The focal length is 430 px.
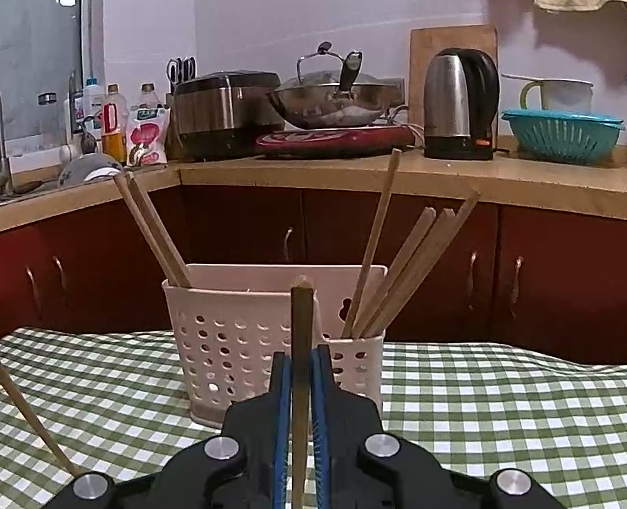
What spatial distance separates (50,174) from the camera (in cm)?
117.0

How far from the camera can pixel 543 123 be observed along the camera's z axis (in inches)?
29.78

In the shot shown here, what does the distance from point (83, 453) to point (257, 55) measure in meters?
1.474

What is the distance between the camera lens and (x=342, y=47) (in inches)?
49.89

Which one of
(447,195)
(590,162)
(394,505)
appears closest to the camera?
(394,505)

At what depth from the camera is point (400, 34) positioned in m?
1.147

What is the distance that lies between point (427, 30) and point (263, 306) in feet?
3.557

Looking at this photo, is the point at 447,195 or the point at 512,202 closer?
the point at 512,202

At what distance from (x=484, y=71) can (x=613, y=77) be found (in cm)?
49.3

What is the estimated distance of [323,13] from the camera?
126.4 centimetres

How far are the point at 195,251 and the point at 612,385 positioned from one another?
0.931m

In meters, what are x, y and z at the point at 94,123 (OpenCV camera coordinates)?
(-0.703, -0.424, 1.188)

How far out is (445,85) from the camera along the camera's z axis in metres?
0.791

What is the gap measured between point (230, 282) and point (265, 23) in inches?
53.08

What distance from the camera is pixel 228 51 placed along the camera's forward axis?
5.044 feet

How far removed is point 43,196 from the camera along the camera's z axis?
73.9 centimetres

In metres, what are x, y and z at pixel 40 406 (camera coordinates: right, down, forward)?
(-0.316, 0.176, 0.394)

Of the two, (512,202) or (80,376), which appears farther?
(512,202)

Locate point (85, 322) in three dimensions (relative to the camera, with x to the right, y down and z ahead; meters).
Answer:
(-0.490, 0.145, 0.809)

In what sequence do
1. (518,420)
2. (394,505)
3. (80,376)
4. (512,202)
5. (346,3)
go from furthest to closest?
1. (346,3)
2. (512,202)
3. (80,376)
4. (518,420)
5. (394,505)

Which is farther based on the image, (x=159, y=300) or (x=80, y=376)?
(x=159, y=300)

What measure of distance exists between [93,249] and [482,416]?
79.4cm

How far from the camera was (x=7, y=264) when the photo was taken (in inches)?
25.59
